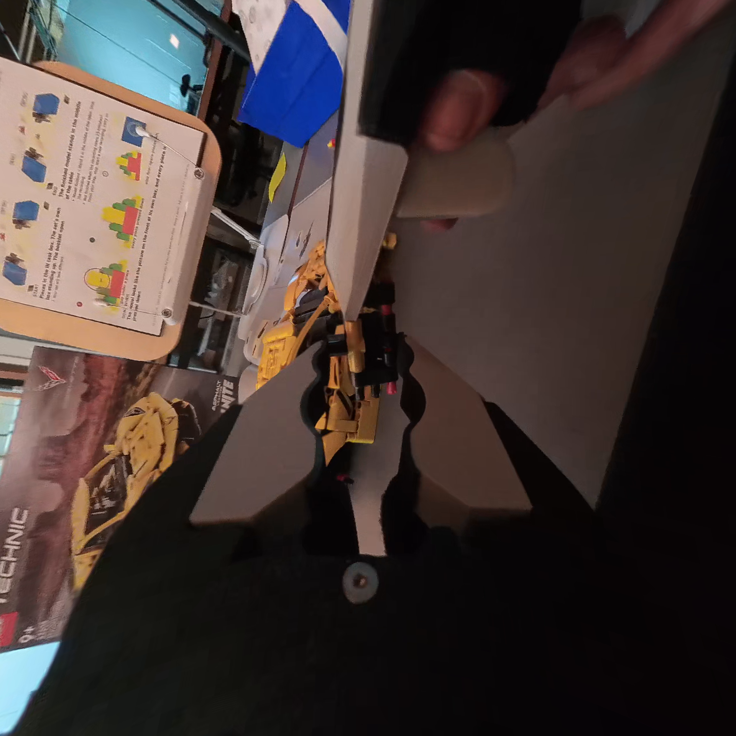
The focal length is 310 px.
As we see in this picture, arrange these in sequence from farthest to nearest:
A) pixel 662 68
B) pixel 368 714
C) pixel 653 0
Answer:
pixel 662 68 > pixel 653 0 > pixel 368 714

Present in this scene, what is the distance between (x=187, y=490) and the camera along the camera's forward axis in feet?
0.223

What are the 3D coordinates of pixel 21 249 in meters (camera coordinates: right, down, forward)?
(-0.441, -0.151, 0.393)

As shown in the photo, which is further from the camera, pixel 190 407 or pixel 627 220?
pixel 190 407

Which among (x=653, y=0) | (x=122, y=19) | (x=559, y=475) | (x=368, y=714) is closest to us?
(x=368, y=714)

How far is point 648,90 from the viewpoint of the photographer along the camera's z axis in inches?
5.28

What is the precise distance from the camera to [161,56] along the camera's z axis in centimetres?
295.8

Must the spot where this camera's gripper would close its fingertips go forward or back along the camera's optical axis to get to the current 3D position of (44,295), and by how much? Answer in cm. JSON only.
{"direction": "forward", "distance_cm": 25.1}

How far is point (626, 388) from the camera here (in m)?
0.121

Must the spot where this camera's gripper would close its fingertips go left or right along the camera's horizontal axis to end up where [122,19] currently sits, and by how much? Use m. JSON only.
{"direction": "left", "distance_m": 2.243}

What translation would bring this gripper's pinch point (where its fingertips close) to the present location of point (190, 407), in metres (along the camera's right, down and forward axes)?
(-0.283, 0.077, 0.339)

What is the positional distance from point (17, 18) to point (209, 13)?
4.604 metres

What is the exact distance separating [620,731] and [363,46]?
130 millimetres

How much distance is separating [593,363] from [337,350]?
0.110m

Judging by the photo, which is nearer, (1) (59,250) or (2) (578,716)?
(2) (578,716)

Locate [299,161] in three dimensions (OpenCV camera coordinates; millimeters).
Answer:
(-118, -354, 529)

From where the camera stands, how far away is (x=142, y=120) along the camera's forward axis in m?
0.403

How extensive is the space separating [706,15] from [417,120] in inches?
3.60

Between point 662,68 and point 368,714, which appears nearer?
point 368,714

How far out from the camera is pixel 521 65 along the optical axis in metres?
0.075

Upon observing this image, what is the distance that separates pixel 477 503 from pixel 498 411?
3.3 centimetres

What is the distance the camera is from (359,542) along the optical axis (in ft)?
0.750

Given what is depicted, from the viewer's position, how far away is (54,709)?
0.133 feet

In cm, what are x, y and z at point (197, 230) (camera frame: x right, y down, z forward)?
(-23.5, -18.9, 42.6)

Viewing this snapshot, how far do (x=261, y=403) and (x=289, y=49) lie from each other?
44.9 centimetres

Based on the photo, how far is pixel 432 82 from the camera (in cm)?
7.6

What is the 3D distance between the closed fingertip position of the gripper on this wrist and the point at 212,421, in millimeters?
450
